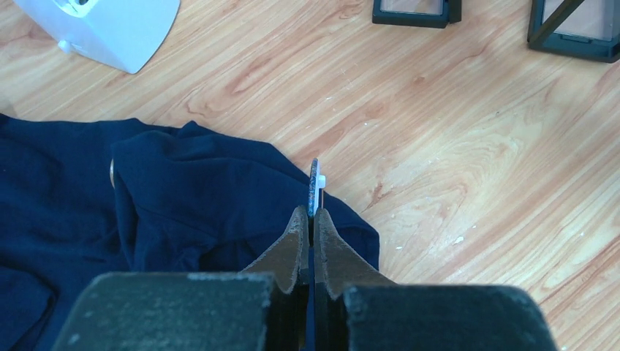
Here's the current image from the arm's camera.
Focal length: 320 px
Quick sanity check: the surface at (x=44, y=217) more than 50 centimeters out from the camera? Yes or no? no
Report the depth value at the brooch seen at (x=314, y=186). approx. 14.6 centimeters
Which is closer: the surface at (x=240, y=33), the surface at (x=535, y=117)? the surface at (x=535, y=117)
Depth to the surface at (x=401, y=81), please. approx. 28.0 centimeters
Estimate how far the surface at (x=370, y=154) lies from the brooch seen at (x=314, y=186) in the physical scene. approx. 13.0 centimeters
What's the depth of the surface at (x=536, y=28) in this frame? approx. 27.5 centimeters
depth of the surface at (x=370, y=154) approx. 26.5 centimeters
